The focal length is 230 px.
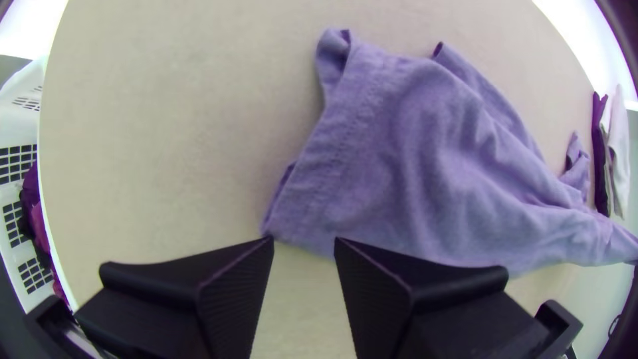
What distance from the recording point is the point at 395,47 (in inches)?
4.41

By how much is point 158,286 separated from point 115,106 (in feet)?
0.444

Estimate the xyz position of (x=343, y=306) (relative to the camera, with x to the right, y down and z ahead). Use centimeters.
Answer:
(2.8, 8.6, 14.4)

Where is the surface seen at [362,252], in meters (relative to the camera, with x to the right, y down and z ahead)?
(0.020, 0.023, 0.073)

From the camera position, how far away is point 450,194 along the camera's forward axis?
10.3 centimetres

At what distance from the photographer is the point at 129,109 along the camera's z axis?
4.20 inches

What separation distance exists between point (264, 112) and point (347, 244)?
77 millimetres

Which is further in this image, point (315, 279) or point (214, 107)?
point (315, 279)

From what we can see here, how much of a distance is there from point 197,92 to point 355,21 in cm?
9.9

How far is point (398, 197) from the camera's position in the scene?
11.2 cm

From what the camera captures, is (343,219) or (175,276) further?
(343,219)

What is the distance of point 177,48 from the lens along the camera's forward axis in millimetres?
102

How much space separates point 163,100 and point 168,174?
0.044m

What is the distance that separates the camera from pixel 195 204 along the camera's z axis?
0.122m

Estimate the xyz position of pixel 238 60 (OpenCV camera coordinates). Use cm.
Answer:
(-3.5, -6.7, 10.8)

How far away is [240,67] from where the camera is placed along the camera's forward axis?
0.109m

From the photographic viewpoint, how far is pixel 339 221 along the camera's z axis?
0.358ft

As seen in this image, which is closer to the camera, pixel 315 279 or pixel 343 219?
pixel 343 219

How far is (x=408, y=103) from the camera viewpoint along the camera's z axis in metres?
0.098

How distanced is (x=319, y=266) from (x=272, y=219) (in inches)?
1.86
